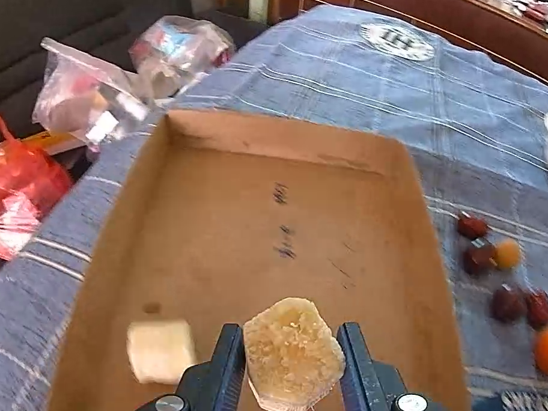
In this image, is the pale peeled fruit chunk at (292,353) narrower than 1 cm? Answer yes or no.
no
